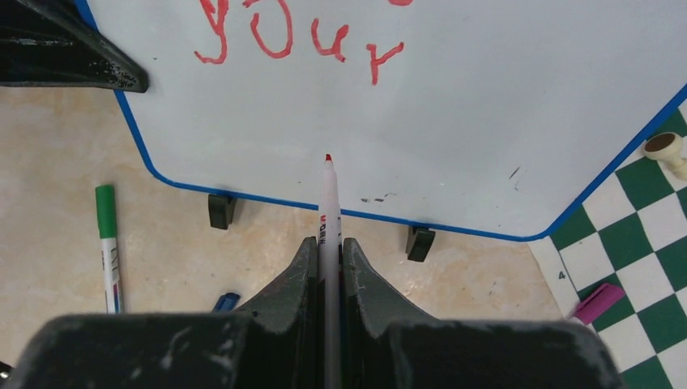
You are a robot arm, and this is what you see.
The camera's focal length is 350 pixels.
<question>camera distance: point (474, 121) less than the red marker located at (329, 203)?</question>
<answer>No</answer>
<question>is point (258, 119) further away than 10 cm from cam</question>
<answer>Yes</answer>
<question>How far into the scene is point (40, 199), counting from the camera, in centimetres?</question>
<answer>About 28.2 cm</answer>
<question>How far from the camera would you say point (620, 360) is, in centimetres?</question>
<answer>About 28.0 cm</answer>
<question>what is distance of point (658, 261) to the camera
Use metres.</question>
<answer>About 0.285 m</answer>
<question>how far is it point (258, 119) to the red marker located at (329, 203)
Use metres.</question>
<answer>About 0.081 m</answer>
